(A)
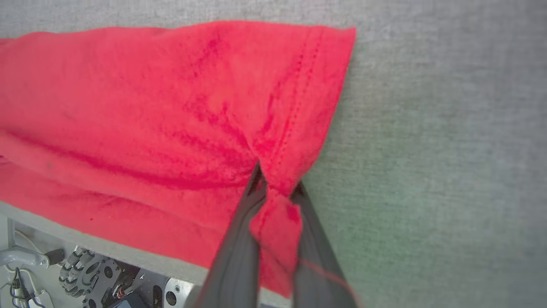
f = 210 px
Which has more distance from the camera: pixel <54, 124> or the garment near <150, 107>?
Pixel <54, 124>.

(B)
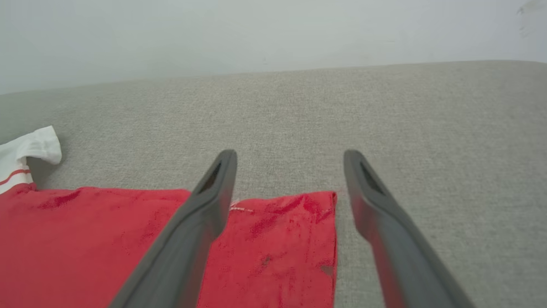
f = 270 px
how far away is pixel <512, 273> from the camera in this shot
0.153 metres.

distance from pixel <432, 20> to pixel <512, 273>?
0.449 metres.

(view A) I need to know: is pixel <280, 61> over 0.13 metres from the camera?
No.

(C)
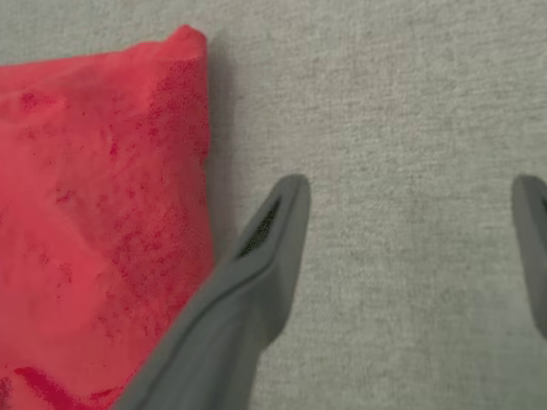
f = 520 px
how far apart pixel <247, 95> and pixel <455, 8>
0.075 metres.

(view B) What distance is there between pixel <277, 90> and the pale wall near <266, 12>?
0.222 metres.

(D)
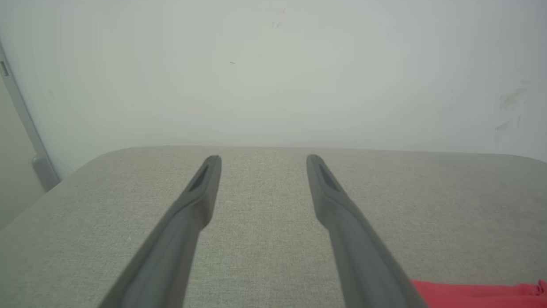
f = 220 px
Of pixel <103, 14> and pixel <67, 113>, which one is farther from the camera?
Pixel <67, 113>.

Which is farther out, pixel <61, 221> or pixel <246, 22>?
Pixel <246, 22>.

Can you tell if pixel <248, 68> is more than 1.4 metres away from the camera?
No.

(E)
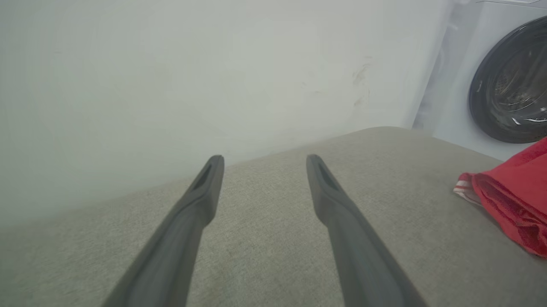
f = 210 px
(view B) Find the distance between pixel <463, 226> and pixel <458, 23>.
0.435 metres.

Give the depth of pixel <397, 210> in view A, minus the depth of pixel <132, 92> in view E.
-0.268 metres.

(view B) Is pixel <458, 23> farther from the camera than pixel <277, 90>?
Yes.

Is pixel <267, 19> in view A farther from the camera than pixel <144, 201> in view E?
No.

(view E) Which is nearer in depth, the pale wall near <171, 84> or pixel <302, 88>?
The pale wall near <171, 84>.

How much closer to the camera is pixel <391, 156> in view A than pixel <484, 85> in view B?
0.203 metres.

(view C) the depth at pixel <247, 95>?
0.177 metres.

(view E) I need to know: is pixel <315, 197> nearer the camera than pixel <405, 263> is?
Yes.

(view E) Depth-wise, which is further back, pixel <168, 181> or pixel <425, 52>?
Pixel <425, 52>.

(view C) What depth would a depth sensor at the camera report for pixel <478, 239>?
0.128 metres.

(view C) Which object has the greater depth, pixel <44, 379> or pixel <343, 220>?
Pixel <44, 379>.

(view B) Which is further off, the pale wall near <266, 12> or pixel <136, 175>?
The pale wall near <266, 12>.

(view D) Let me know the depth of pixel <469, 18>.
0.516 metres.

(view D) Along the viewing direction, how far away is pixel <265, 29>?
0.514 metres.

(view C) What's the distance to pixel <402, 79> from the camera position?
0.143 metres.

